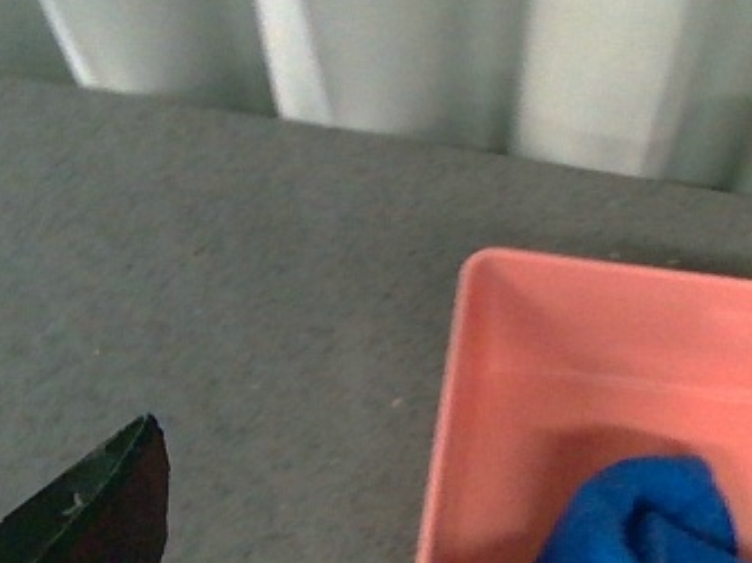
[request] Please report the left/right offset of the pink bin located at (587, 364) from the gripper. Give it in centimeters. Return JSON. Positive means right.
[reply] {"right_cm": 6.4}
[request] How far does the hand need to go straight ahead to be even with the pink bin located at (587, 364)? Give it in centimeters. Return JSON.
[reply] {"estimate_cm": 30.8}
